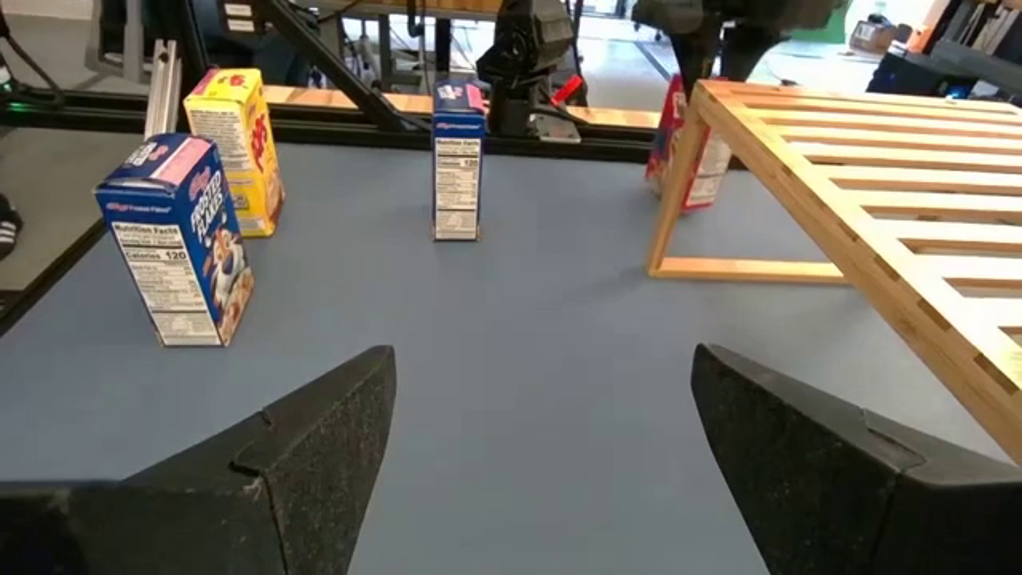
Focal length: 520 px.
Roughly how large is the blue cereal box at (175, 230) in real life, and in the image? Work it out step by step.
Actual span ~ 13.3 cm
Edge pixels: (146, 142), (213, 345)
Span in pixels = sqrt((213 - 146)**2 + (345 - 142)**2) = 214 px
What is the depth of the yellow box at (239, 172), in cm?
40.7
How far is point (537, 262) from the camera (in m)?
0.462
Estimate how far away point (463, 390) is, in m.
0.345
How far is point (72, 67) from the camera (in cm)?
270.1
